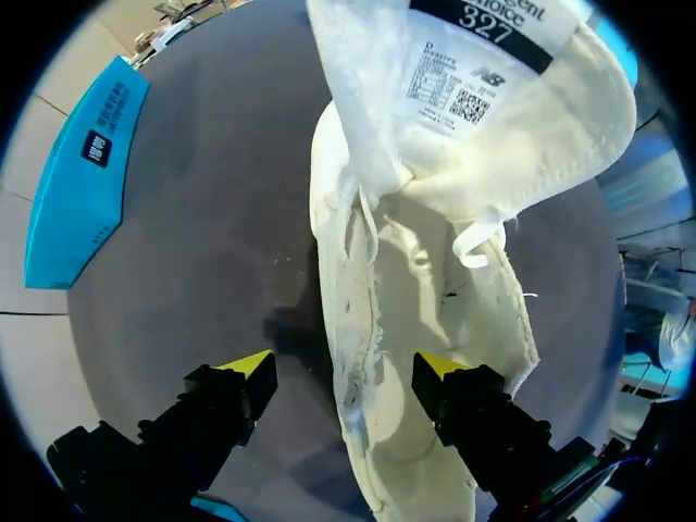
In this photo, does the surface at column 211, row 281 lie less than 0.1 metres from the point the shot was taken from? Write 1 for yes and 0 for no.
0
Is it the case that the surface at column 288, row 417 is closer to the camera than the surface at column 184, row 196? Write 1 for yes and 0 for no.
1
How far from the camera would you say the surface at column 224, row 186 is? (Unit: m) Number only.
0.182
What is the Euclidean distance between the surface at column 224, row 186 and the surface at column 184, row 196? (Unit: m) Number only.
0.053
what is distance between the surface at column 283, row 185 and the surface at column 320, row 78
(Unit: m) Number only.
0.142
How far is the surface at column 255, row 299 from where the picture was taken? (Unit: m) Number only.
0.170
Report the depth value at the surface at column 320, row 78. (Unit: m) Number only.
0.190
